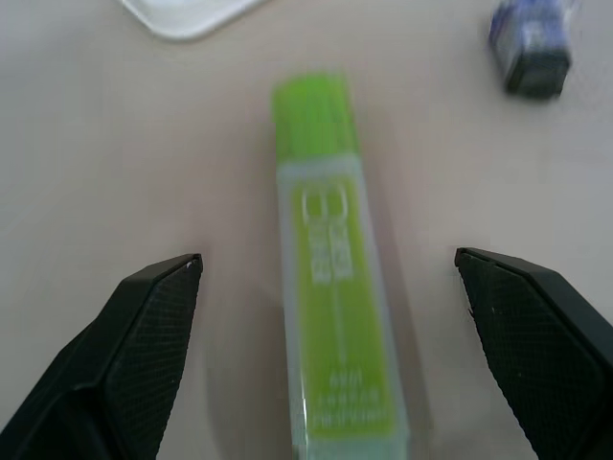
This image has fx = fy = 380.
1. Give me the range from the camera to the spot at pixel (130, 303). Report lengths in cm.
Approximately 6.7 centimeters.
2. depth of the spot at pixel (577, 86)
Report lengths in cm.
Approximately 12.5 centimeters.
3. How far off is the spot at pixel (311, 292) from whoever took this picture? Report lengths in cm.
Approximately 8.9 centimeters.
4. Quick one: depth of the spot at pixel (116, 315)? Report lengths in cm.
Approximately 6.5 centimeters.
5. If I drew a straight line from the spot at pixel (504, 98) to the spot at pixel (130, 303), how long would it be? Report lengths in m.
Approximately 0.131 meters.
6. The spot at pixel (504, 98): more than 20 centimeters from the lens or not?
No.
